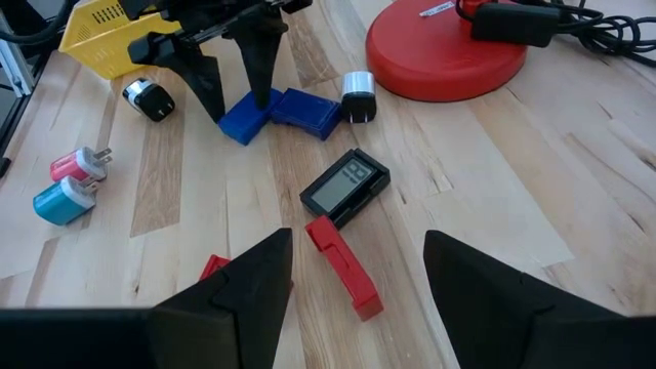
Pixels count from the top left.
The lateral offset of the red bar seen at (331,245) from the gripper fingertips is 0.9 centimetres to the left.
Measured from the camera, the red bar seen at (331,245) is 20.4 centimetres away.
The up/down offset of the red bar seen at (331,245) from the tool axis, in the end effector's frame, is 4.9 centimetres down.
